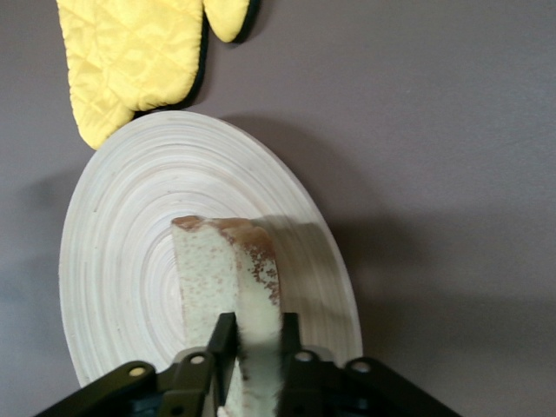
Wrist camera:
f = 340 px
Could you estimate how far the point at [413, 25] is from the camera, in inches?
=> 7.5 in.
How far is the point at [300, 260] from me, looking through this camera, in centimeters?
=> 20.3 cm.
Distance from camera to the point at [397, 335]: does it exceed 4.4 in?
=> Yes.
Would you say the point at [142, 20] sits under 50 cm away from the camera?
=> Yes.
